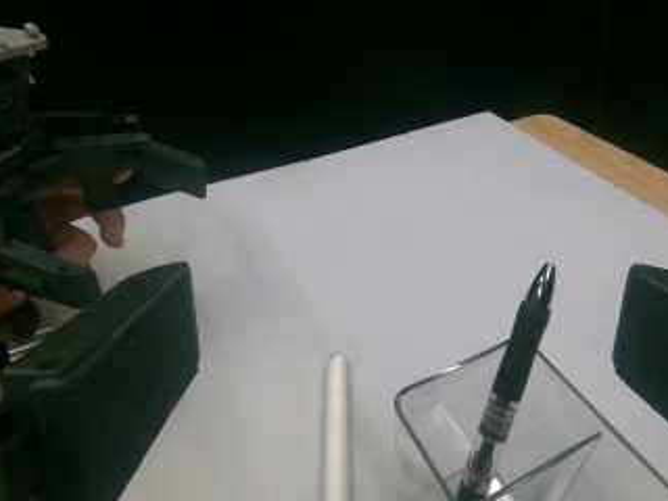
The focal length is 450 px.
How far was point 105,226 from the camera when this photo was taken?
29.3cm

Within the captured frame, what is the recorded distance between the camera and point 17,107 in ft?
0.793

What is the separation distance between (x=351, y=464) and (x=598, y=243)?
0.903 ft

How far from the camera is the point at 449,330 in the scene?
311mm

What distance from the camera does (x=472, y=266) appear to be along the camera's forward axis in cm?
35.9

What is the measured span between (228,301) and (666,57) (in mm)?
1495

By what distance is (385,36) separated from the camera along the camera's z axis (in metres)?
0.846

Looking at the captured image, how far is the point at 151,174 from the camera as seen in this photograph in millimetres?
279

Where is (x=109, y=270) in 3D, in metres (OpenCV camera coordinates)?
(-0.187, 0.017, 0.386)

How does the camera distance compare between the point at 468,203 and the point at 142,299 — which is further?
the point at 468,203

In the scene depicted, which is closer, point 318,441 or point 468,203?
point 318,441

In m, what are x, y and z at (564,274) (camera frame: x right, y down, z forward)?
(0.180, 0.019, 0.345)

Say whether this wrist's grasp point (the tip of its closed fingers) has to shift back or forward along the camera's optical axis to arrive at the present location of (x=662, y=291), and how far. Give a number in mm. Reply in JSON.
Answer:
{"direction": "back", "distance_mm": 36}

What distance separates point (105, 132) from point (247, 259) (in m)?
0.145

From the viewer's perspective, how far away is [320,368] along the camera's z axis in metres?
0.295

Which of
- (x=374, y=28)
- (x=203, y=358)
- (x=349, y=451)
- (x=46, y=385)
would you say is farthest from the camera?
(x=374, y=28)

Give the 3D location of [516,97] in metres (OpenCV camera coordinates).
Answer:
(0.496, -0.416, 1.204)

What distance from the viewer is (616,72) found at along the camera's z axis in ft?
4.277

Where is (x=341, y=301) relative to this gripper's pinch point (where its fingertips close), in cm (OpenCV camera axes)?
(-0.8, 3.0, 22.7)

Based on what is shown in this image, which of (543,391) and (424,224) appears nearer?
(543,391)

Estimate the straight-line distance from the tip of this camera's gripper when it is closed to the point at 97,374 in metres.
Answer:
0.069

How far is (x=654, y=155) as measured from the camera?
55.41 inches

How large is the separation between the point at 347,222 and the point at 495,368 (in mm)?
251

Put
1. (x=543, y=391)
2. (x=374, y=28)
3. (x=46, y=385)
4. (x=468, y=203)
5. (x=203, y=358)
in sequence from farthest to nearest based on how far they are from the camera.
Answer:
(x=374, y=28)
(x=468, y=203)
(x=203, y=358)
(x=543, y=391)
(x=46, y=385)

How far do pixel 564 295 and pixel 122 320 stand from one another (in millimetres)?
331

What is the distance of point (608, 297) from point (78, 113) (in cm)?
37.8

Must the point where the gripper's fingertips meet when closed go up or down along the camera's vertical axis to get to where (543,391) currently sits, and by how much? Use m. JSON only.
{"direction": "down", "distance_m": 0.046}
